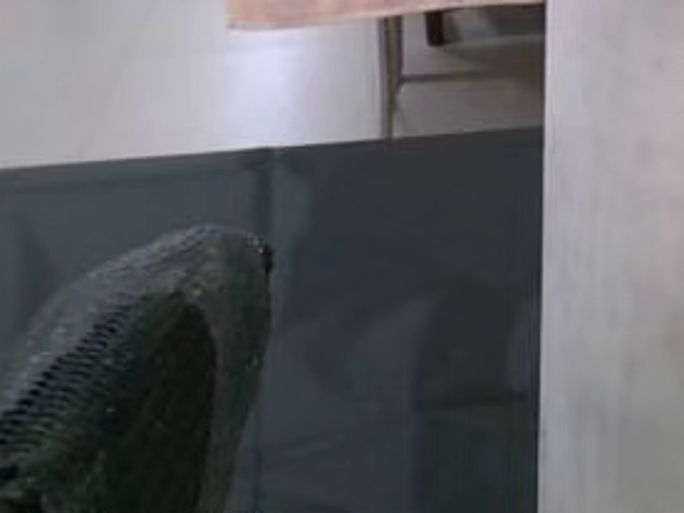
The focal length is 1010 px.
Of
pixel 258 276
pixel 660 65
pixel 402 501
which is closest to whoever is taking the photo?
pixel 660 65

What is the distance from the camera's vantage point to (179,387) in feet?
0.272

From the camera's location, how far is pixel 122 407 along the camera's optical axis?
0.075 m

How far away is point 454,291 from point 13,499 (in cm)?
32.9

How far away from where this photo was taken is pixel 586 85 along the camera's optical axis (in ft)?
0.221

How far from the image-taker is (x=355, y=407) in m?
0.350

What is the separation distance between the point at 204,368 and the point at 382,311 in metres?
0.301

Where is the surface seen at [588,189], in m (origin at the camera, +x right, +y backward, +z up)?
(0.018, -0.071, 0.005)

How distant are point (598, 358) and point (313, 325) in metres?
0.309

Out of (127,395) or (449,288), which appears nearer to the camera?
(127,395)

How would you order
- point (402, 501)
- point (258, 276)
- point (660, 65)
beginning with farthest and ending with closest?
point (402, 501) → point (258, 276) → point (660, 65)

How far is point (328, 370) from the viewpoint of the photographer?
36.6 centimetres

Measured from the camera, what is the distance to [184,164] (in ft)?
1.579

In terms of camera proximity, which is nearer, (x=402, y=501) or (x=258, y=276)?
(x=258, y=276)

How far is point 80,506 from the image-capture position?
7.0 centimetres

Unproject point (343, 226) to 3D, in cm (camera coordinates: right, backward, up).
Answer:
(0.2, -43.0, 1.3)

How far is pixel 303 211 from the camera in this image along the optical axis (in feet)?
1.452

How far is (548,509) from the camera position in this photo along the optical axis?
0.092 meters

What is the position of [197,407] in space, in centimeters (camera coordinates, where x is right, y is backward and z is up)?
(-1.1, -8.5, -1.2)

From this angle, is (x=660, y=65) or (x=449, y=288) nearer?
(x=660, y=65)

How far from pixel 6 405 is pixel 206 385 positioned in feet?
0.058
